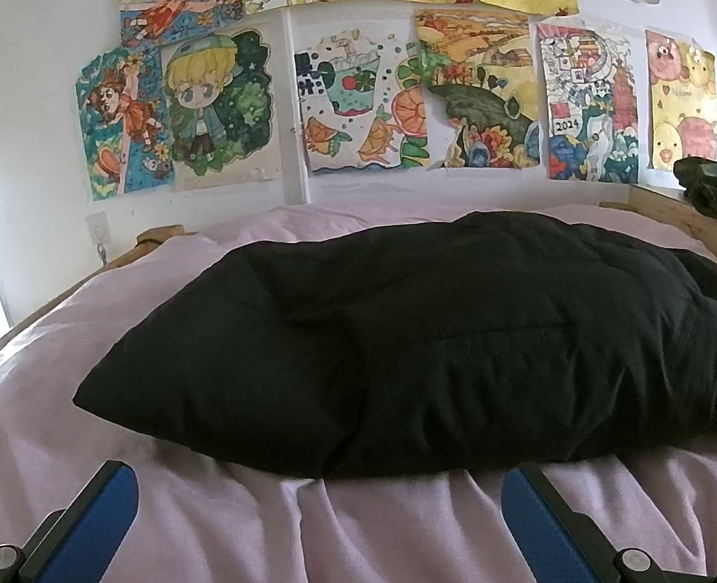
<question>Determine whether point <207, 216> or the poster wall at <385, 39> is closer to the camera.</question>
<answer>The poster wall at <385, 39>.</answer>
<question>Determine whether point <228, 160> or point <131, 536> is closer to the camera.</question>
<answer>Point <131, 536>.</answer>
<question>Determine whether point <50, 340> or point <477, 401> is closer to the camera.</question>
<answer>Point <477, 401>.</answer>
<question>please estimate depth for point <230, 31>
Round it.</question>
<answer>78 centimeters.</answer>
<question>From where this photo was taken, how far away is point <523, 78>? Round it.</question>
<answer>81 centimeters.</answer>
